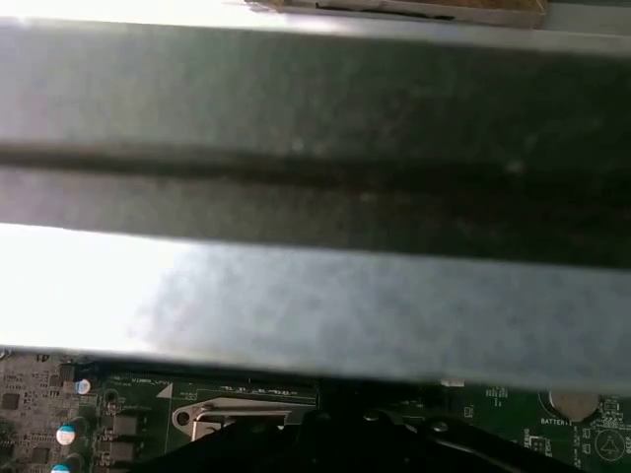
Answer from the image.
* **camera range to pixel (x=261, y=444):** 12.5cm
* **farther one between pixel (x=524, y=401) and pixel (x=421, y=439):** Pixel (x=524, y=401)
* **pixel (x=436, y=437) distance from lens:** 12.9cm
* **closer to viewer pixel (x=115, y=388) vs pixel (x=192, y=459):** Pixel (x=192, y=459)
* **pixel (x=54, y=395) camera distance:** 16.4cm
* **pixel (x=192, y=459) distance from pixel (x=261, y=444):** 2.2cm
